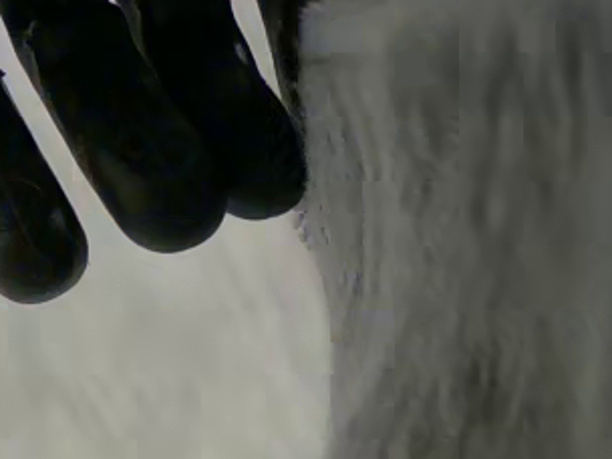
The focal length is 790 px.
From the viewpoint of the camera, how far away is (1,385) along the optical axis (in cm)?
57.4

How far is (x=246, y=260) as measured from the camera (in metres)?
0.64

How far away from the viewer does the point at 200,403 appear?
625 millimetres

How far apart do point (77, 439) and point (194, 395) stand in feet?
0.32

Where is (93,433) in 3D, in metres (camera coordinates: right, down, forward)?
(-0.165, 0.158, 0.595)

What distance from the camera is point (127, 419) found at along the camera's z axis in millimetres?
604

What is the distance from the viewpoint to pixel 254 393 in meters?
0.64

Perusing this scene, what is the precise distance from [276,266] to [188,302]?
0.261 ft

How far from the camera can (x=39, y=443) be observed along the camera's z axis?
1.904 feet

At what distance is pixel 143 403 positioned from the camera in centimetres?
60.9

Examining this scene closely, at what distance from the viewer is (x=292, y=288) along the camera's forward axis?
0.66 m

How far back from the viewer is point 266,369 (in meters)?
0.65

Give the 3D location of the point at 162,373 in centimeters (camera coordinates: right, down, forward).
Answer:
(-11.4, 11.4, 61.6)

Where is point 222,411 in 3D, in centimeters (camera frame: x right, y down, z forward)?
(-6.8, 14.8, 63.0)
